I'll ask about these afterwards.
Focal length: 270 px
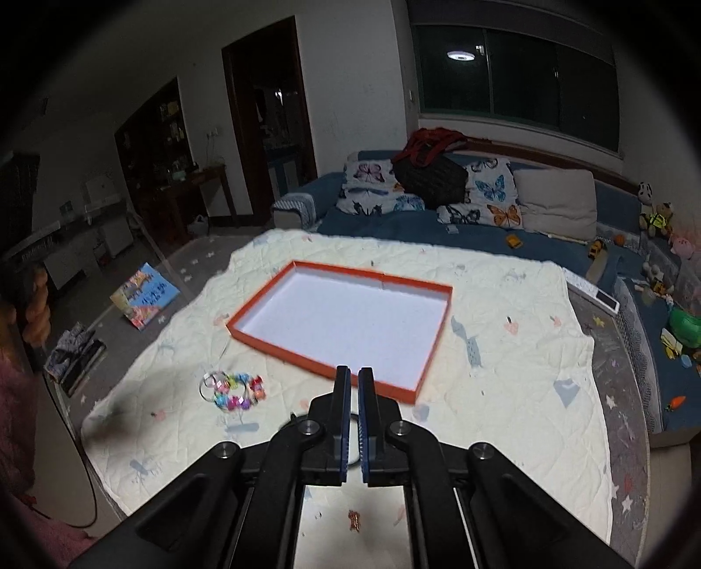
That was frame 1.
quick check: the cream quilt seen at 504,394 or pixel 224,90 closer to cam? The cream quilt seen at 504,394.
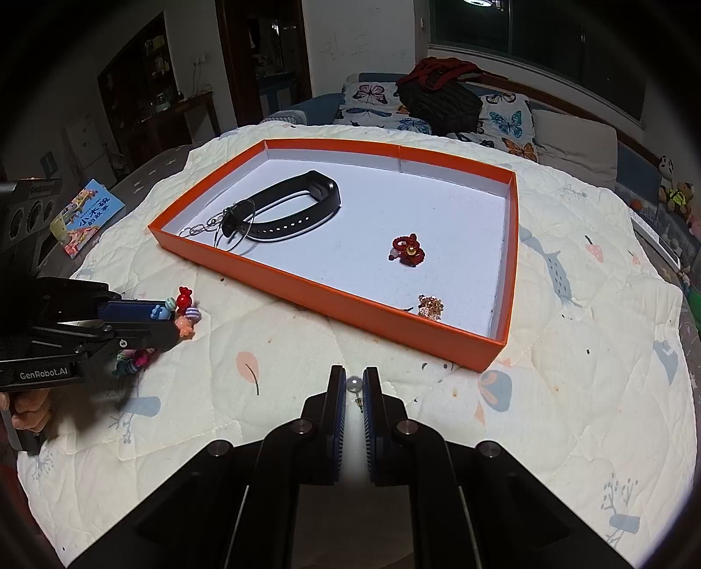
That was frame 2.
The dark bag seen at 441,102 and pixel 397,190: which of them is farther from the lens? The dark bag seen at 441,102.
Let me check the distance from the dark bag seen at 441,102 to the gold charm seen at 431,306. ~152 cm.
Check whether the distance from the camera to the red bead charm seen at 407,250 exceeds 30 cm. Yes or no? No.
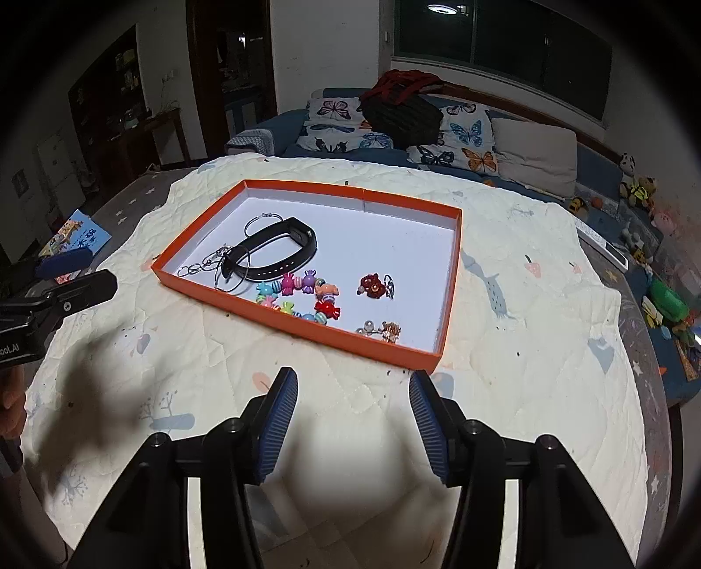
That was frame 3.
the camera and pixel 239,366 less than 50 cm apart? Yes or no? Yes.
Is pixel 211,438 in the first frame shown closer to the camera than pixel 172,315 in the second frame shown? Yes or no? No.
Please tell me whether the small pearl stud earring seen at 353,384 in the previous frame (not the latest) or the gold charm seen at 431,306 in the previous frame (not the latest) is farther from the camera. The gold charm.
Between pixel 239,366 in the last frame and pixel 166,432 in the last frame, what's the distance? ~8 cm.
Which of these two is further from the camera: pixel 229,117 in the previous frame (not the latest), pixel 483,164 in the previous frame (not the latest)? Pixel 229,117 in the previous frame (not the latest).
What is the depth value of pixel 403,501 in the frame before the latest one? ~9 cm.
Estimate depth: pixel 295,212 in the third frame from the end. ~139 cm.
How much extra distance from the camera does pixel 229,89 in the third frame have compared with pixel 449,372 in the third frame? ~202 cm.
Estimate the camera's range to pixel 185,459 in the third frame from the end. ~22 cm.
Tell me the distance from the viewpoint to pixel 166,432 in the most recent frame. ~15 cm.
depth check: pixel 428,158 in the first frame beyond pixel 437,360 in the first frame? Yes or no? Yes.
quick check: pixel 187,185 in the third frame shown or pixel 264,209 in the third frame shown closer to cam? Pixel 264,209 in the third frame shown.
